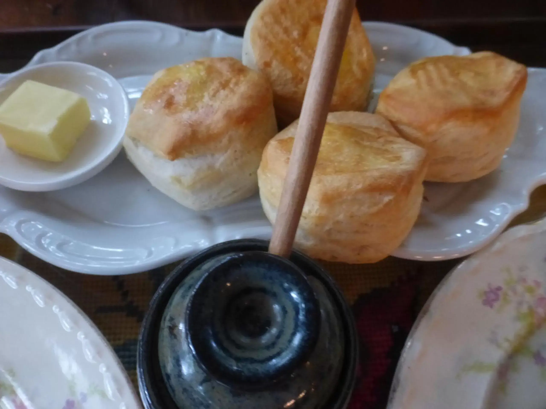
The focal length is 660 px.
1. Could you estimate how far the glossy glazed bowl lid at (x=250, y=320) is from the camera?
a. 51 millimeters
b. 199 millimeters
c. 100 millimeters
b
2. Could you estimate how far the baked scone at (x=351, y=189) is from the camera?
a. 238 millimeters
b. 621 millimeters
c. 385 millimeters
a
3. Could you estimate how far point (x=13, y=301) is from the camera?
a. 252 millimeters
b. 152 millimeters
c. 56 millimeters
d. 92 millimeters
a
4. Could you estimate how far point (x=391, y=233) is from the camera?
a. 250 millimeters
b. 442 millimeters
a
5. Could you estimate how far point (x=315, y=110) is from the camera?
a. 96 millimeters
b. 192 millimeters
b
